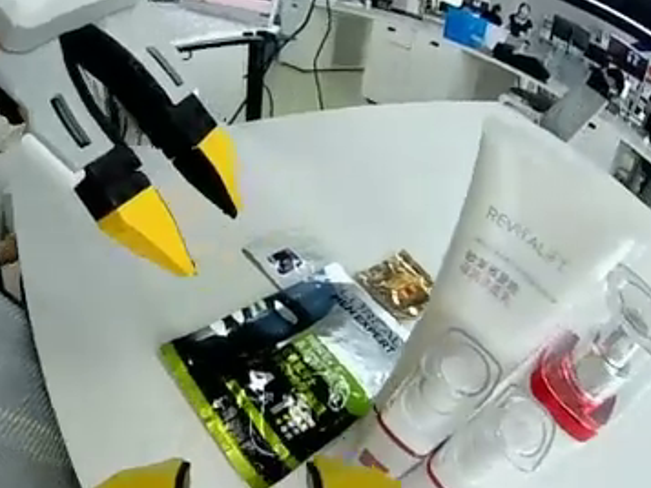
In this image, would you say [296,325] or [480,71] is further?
[480,71]

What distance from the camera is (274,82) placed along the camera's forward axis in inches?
118.79

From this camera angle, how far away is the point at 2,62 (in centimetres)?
9.5

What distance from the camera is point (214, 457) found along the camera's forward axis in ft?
0.603

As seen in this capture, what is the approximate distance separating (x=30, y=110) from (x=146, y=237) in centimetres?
7.2

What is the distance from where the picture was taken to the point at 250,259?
31.5 cm

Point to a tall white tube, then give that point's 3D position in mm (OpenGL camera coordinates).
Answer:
(520, 264), at (66, -5, -117)

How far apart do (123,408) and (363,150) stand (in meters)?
0.440

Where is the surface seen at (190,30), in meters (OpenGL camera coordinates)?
(-0.187, 0.337, -0.502)

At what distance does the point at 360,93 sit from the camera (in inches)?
122.11

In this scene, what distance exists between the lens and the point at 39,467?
154 mm

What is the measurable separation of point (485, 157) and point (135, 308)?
0.245 m

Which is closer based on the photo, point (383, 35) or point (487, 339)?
point (487, 339)

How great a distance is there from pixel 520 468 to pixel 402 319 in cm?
19.7

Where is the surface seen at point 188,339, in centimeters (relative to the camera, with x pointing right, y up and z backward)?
(-9.1, -6.4, -24.1)

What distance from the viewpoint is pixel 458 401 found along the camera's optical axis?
115mm

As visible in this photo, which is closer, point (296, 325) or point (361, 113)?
point (296, 325)

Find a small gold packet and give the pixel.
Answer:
(398, 283)

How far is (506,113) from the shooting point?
0.936 m
